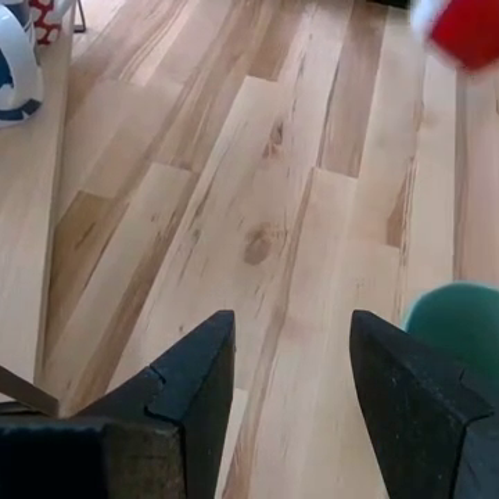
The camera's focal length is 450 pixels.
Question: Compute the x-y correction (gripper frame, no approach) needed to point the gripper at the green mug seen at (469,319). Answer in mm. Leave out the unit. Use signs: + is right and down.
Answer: 110, 68

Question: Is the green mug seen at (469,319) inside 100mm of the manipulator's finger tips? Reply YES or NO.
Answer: NO

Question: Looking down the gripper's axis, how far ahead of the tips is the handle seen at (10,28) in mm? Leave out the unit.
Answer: 185

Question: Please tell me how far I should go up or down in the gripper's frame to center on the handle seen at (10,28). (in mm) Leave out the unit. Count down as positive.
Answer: -90

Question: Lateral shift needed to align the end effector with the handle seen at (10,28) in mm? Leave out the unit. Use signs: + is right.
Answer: -152

